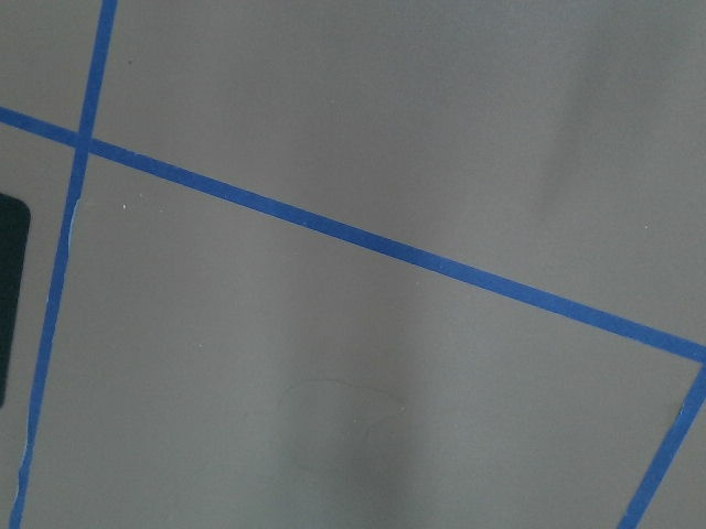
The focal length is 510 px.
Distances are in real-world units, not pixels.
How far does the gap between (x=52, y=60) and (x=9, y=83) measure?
1.43 inches

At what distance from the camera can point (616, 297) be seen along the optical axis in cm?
28.7

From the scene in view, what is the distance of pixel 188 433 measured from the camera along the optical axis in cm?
35.6

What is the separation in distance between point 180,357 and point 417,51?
0.245m

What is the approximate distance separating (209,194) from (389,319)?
13.7cm

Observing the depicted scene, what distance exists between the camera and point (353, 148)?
0.973 ft

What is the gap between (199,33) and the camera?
0.300 m

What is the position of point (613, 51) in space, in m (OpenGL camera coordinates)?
(0.135, 0.110, -0.263)

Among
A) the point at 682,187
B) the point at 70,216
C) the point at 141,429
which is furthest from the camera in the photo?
the point at 141,429

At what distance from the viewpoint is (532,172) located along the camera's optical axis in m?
0.282

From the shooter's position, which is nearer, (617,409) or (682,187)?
(682,187)

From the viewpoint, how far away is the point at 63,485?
1.264 feet

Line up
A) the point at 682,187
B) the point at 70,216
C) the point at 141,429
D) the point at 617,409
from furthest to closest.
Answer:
the point at 141,429, the point at 70,216, the point at 617,409, the point at 682,187

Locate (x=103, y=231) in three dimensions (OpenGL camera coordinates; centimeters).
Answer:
(-16.5, 2.0, -33.7)

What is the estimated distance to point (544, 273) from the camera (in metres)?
0.291

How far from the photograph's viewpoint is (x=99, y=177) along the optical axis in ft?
1.081

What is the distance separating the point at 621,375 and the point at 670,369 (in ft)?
0.085

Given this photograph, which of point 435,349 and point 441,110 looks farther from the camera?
point 435,349

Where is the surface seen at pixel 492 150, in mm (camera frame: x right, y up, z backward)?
(78, 63, -283)

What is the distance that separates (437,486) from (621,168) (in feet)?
0.732

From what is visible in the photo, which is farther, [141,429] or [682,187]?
[141,429]

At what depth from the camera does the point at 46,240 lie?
346 mm

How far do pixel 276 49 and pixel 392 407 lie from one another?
0.229m
